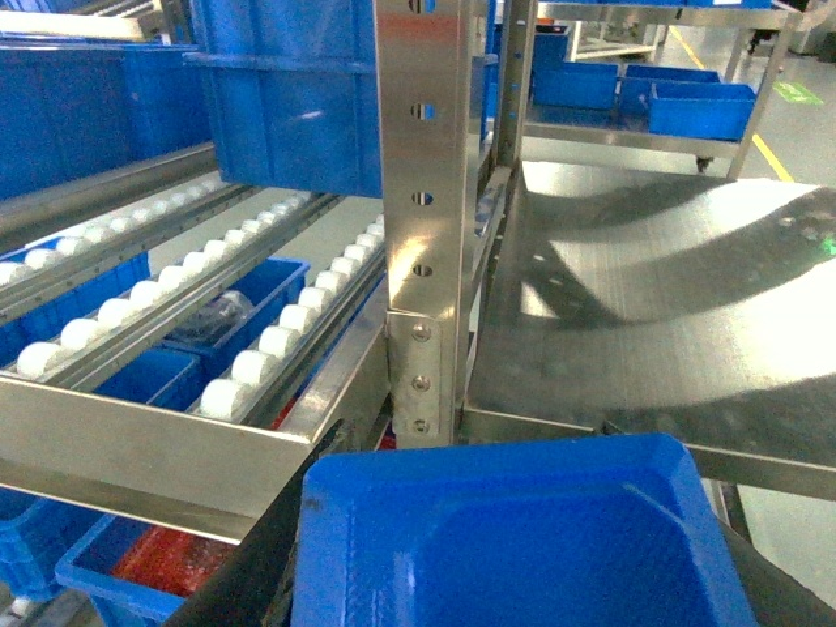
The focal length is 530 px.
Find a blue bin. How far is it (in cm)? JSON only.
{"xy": [591, 532], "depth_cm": 5.9}
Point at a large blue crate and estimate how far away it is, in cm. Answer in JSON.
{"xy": [291, 81], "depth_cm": 65.8}
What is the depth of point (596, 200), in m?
0.820
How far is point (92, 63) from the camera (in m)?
0.681
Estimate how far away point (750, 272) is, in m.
0.636
